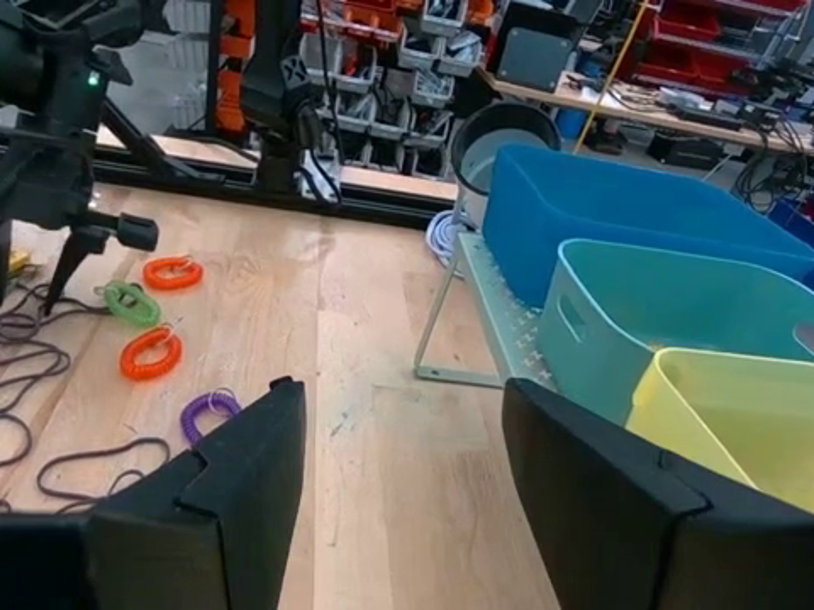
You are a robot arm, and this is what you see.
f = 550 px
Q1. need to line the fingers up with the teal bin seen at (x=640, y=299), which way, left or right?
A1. right

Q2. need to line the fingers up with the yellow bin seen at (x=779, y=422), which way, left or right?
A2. right

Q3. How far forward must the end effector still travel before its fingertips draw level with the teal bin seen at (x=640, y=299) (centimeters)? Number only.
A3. 20.8

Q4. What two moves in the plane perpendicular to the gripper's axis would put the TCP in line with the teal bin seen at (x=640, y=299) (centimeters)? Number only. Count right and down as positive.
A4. 16.1, 5.3

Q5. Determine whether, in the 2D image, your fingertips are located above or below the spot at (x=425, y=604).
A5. above

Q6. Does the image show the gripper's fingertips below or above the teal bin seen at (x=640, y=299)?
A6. below

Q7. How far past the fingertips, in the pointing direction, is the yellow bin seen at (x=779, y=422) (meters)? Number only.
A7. 0.112

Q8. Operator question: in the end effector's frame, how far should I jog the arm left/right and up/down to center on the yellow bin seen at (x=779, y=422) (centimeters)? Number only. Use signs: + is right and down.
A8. 18.0, 7.7

